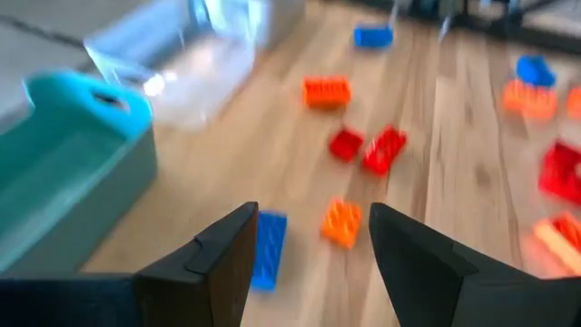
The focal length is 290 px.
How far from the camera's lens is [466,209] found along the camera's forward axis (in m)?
0.323

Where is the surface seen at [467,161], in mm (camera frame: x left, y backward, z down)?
(-222, -370, -7)

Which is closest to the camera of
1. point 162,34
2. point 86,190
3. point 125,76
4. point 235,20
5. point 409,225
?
point 409,225

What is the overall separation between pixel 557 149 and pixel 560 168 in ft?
0.112

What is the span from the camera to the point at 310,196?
0.315m

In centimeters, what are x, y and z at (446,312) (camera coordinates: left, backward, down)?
(-3.4, -6.4, 3.2)

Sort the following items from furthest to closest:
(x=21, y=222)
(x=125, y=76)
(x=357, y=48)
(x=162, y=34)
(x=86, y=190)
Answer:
1. (x=357, y=48)
2. (x=162, y=34)
3. (x=125, y=76)
4. (x=21, y=222)
5. (x=86, y=190)

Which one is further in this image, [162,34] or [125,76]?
[162,34]

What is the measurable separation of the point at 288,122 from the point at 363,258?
195 millimetres

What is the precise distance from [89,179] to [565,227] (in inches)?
19.35

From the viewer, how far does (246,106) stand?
39.8cm

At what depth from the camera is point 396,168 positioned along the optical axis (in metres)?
0.352

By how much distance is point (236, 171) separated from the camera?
0.328 metres

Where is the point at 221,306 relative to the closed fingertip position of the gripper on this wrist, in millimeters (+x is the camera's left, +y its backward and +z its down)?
(26, 46, 12)

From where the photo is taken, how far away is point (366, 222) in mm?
302

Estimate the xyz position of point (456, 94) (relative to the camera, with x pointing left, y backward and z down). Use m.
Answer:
(-0.257, -0.459, -0.112)

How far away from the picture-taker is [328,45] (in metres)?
0.518

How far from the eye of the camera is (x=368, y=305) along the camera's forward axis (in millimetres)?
250

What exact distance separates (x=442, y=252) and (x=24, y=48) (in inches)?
99.76

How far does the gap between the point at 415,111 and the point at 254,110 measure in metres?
0.230

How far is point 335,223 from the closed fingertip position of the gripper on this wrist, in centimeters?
17.4

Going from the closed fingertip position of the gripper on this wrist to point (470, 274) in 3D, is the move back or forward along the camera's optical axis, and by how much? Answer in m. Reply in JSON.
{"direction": "back", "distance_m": 0.050}

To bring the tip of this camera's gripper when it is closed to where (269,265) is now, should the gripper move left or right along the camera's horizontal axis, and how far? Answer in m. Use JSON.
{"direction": "left", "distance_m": 0.029}

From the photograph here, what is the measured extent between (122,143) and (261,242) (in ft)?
0.672

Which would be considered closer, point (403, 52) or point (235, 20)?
point (235, 20)

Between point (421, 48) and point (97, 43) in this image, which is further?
point (421, 48)

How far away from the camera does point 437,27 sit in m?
0.603
